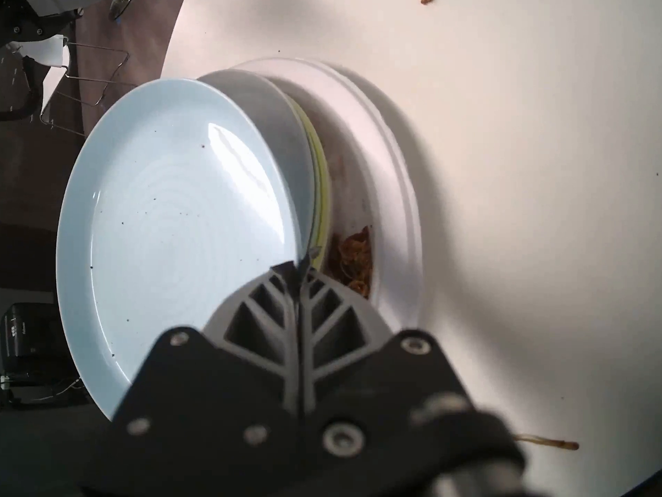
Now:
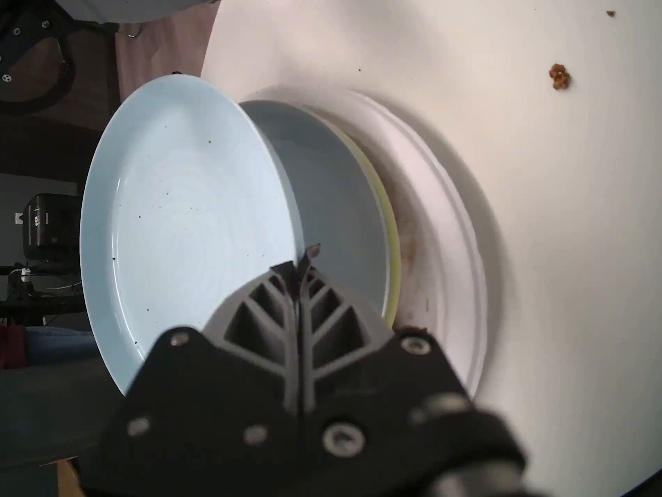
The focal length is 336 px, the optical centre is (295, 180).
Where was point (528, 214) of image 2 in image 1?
[427, 99]
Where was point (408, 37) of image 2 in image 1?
[311, 17]
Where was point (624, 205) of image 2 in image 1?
[505, 59]
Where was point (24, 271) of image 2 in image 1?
[3, 378]
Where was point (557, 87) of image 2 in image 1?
[424, 2]
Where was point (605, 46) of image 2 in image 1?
out of view
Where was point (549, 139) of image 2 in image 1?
[427, 40]
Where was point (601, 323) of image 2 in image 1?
[527, 158]
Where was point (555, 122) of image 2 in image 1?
[429, 27]
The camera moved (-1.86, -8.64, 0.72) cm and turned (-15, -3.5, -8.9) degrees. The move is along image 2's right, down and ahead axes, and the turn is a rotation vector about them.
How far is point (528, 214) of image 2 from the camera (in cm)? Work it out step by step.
Same point in image 1: (427, 99)
Lens distortion: too large to triangulate
Depth by eye ≈ 14.1 cm
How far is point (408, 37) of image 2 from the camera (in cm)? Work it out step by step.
Same point in image 1: (311, 17)
Lens distortion: small
Corrected for the turn = (311, 17) rotated by (15, 3.5, 8.9) degrees = (374, -105)
Disparity in y = -105 - 37 = -142 px
Pixels from centre = -105 - 180 = -285 px
Depth = (focal length · move down - pixels from centre · move ahead) / disparity = (336 · (-8.64) - (-285) · 0.72) / (-142) = (-2903.04 - (-205.2)) / (-142) = -2697.84 / (-142) = 19.0 cm
